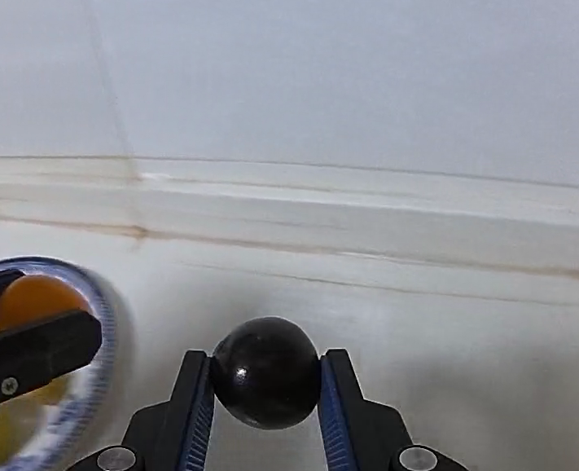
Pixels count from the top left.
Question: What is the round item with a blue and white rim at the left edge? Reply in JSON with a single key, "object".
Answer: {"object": "plate"}

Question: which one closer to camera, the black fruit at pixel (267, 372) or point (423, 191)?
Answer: The black fruit at pixel (267, 372)

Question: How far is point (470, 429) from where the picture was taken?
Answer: 23.9 cm

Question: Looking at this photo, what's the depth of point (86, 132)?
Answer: 36.6 cm

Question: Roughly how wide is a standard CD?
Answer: A standard CD is about 12 centimetres across.

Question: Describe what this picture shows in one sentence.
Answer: A black gripper holds a shiny, dark round object over a white surface, with a plate holding an orange round item and some yellowish ones partly in view at the left.

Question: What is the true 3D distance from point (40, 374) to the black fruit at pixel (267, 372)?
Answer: 7.1 cm

